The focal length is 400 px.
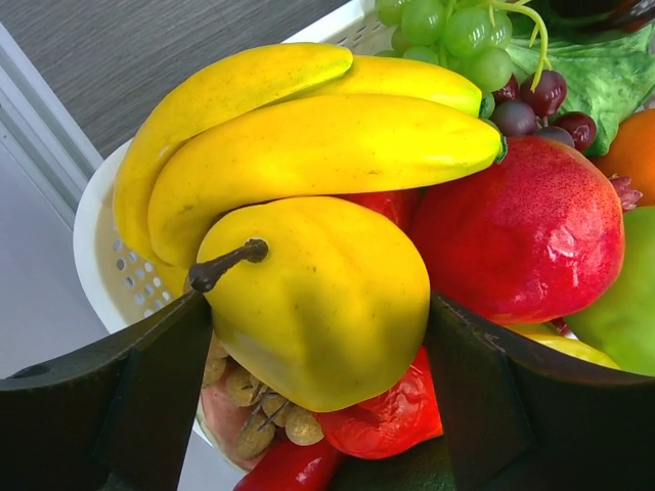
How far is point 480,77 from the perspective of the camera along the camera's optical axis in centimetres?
16.8

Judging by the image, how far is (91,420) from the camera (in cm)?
7.0

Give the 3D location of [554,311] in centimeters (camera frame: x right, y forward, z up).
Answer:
(8.1, 14.3, -2.3)

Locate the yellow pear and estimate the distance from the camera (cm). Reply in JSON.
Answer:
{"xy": [328, 266], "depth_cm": 11.4}

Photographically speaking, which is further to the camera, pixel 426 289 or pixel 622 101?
pixel 622 101

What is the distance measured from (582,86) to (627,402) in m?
0.202

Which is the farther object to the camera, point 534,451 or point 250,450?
point 250,450

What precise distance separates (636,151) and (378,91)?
0.498 feet

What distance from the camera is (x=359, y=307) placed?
11.5cm

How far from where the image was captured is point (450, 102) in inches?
5.71

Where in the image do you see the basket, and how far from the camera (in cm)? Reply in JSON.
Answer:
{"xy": [102, 256], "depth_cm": 21.5}

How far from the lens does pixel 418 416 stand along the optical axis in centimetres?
16.2

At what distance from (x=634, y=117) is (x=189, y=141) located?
227 mm

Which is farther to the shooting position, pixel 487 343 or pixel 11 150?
pixel 11 150

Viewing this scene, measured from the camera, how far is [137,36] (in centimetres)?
25.7

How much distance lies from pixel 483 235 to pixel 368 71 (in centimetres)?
7.3

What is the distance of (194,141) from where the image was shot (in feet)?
0.479

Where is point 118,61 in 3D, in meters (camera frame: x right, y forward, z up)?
(-0.137, 0.260, 0.122)

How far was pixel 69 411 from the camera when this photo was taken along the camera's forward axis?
0.064 metres
